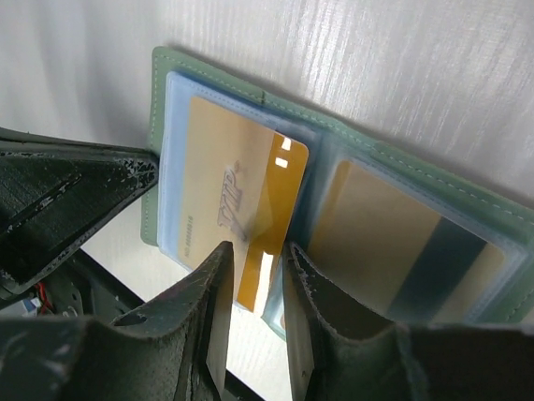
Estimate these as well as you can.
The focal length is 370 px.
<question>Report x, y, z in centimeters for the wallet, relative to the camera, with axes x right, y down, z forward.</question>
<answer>[4.9, 1.5, 11.4]</answer>
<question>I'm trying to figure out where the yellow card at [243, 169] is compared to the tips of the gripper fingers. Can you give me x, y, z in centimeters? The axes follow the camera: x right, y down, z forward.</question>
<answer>[-0.6, -3.1, -0.6]</answer>
